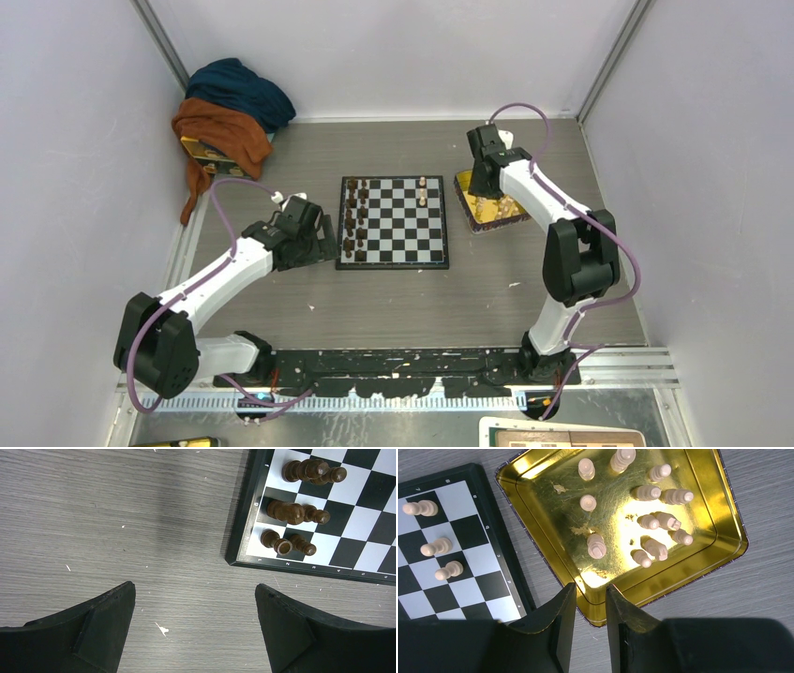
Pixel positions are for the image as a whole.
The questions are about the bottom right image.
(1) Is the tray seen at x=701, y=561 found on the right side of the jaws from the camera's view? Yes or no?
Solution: yes
